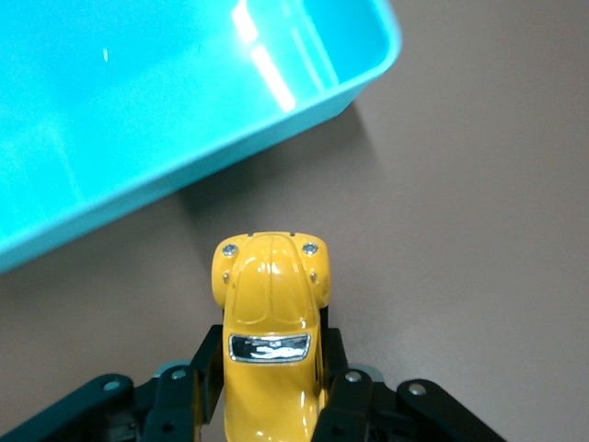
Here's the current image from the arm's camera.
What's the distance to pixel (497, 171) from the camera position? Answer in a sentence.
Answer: It's roughly 26.2 centimeters from the lens.
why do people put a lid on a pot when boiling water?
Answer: it keeps the heat in so the water boils faster.
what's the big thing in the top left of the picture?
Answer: a bright blue plastic bin
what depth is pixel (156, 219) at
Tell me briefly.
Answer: Estimated at 26.7 centimeters.
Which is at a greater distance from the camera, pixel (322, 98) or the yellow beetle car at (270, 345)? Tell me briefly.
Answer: Probably pixel (322, 98).
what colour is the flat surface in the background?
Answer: it's a plain grey.
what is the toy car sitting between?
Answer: it's between the two fingers of the gripper.
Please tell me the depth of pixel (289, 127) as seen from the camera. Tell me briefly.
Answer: About 21.7 centimeters from the camera.
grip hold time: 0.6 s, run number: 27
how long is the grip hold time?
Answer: the grip hold time is 0.6 s.
